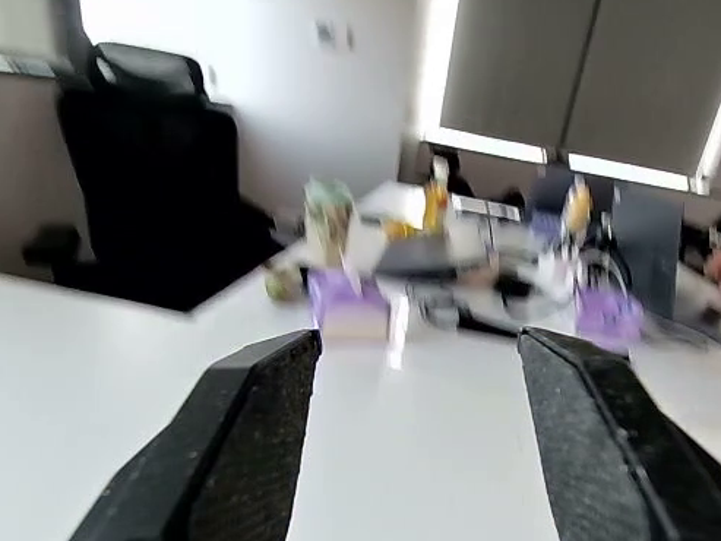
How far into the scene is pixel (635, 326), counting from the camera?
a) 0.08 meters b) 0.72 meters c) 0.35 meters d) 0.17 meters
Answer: b
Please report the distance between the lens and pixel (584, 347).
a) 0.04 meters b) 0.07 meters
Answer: b
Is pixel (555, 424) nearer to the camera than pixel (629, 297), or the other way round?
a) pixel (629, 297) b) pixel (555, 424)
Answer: b
